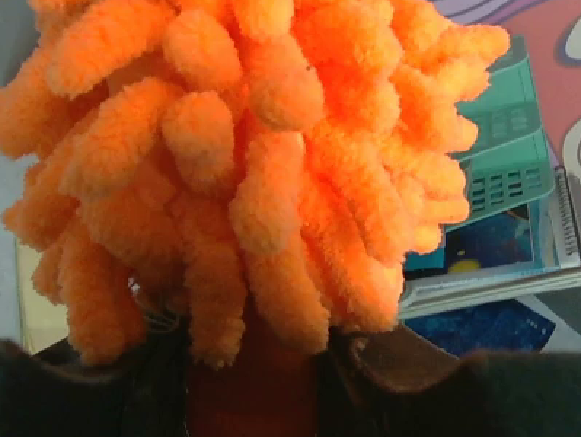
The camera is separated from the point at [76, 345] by 0.079 m.
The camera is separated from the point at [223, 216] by 0.086 m.
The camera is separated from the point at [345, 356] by 0.079 m.
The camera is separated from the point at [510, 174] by 0.694 m.
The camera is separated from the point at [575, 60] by 0.642 m.
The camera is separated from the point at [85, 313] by 0.083 m.
